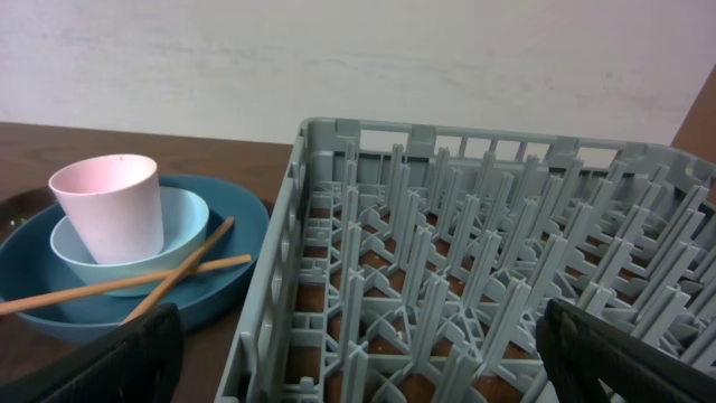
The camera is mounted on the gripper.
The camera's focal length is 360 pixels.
If this photo were placed immediately to the right of another photo, would the blue plate at pixel (27, 242) be closer to the join than to this photo's outer edge? Answer: yes
Which image half, left or right, should the arm drop a lid in so it is on the other side from the part of the blue plate at pixel (27, 242)? Answer: right
